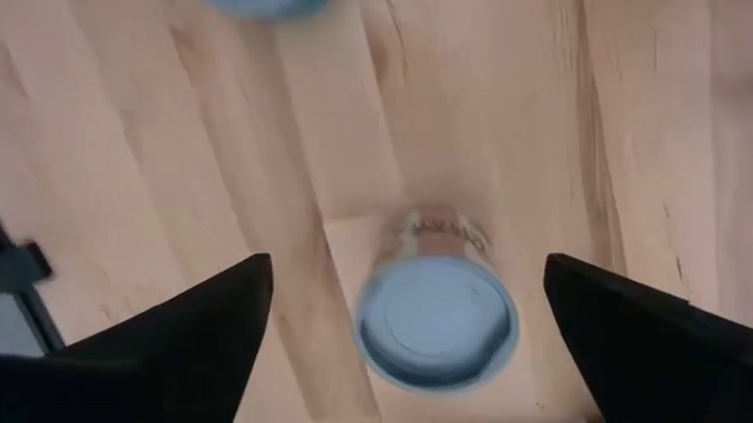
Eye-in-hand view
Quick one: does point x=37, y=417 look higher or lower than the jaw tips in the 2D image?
In the 2D image, point x=37, y=417 appears lower than the jaw tips.
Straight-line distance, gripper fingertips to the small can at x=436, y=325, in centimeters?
It's 6.8 centimeters.
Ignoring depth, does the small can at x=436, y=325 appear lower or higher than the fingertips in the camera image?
In the camera image, the small can at x=436, y=325 appears lower than the fingertips.
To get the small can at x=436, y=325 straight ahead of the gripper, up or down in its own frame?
Move the gripper down.
